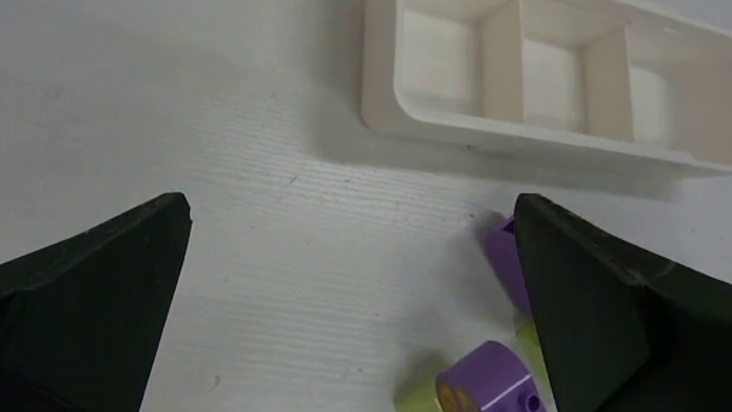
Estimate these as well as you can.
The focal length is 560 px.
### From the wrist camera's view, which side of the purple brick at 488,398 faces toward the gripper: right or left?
left

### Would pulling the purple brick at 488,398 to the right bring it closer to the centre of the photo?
no

